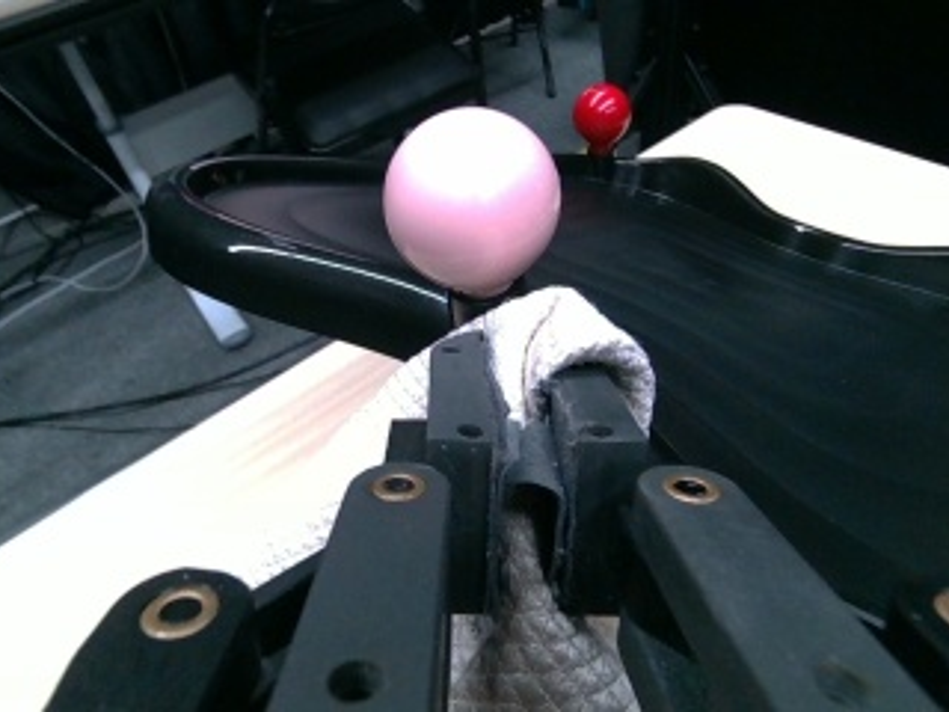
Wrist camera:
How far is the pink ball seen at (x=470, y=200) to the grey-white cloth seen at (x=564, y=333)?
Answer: As the crow flies, the pink ball seen at (x=470, y=200) to the grey-white cloth seen at (x=564, y=333) is 2.5 centimeters.
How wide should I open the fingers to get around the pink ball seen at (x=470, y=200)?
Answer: The span of the pink ball seen at (x=470, y=200) from edge to edge is 2.9 centimeters.
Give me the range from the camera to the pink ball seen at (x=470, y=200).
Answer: Measured from the camera, the pink ball seen at (x=470, y=200) is 9.9 centimeters away.
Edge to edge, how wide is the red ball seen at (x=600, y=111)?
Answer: Width-wise, the red ball seen at (x=600, y=111) comes in at 3.0 centimeters.
